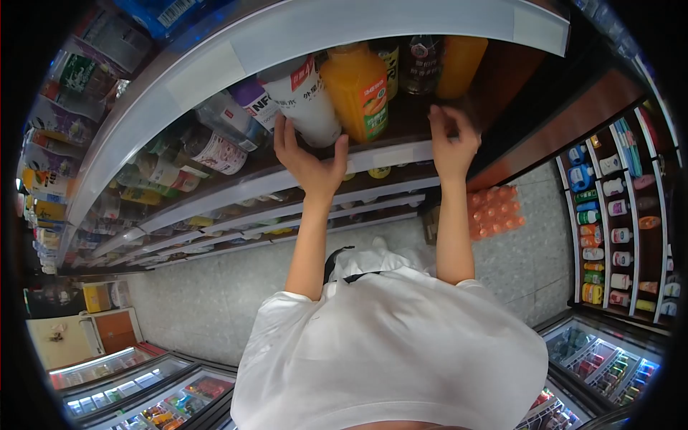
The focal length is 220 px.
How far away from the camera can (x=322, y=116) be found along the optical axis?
0.917 ft

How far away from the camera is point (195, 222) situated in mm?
624

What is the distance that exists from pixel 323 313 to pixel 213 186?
350 millimetres

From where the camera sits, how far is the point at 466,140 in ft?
0.798

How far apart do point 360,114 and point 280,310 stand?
0.321 meters

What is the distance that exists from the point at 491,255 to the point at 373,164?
1.339 m

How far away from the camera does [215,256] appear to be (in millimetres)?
1673

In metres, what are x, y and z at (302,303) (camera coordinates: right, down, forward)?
(-0.082, 0.134, 0.343)

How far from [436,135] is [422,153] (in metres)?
0.087

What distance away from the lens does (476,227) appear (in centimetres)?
68.5

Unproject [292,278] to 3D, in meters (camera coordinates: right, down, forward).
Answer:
(-0.106, 0.100, 0.379)

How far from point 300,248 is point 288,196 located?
32.2 cm

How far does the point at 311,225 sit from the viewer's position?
1.166ft

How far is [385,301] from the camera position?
26.8 centimetres

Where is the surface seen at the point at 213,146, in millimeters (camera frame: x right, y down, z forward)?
(-207, -115, 269)

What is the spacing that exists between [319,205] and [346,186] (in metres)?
0.292

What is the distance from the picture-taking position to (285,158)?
294mm

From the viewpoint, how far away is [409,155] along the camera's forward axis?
34.6cm
